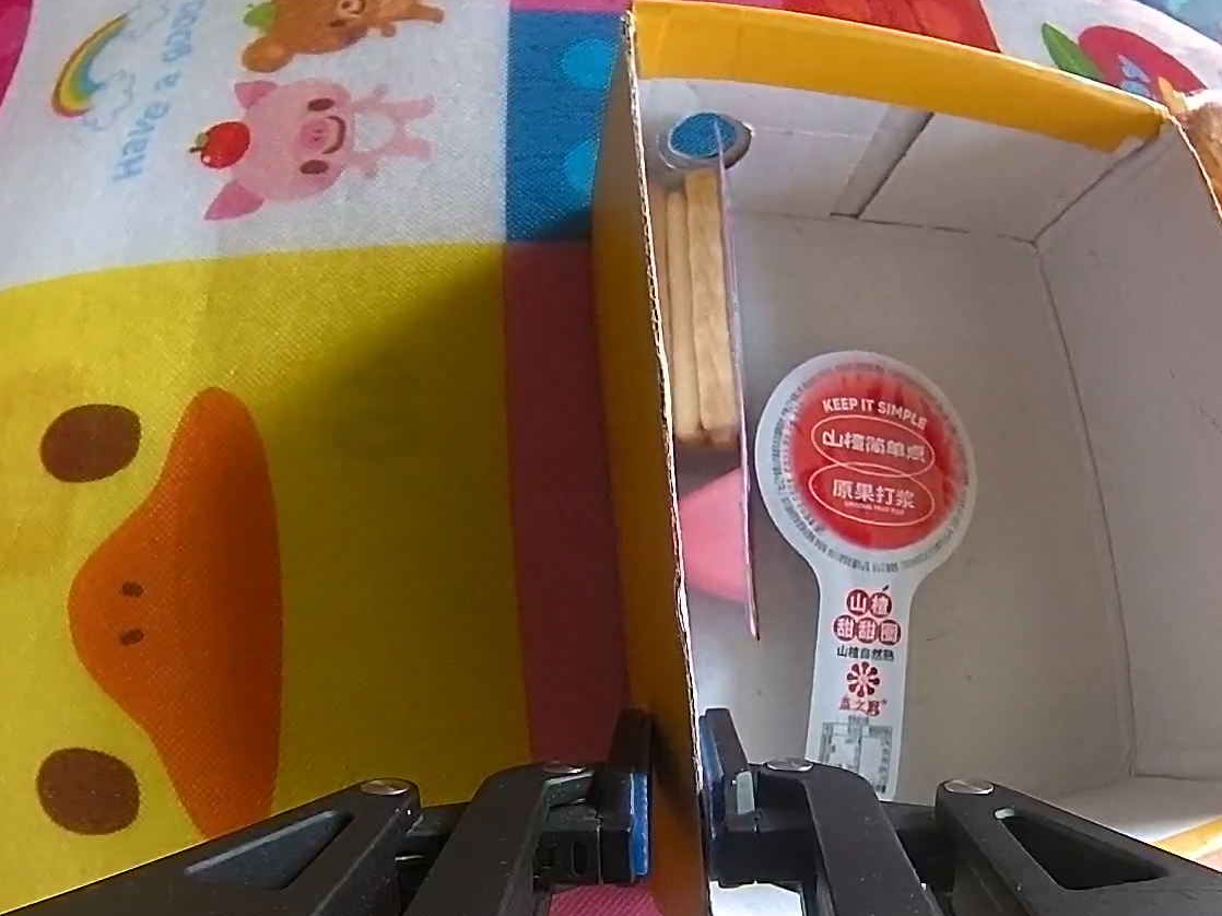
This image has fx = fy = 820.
Looking at this photo's reflection in a mirror, which side of the picture is the box @ column 1116, row 650 on, left or right?
a) left b) right
a
Splitting the image down the middle, would the left piece hold less or more of the box @ column 1116, row 650 than the right piece?
a) more b) less
b
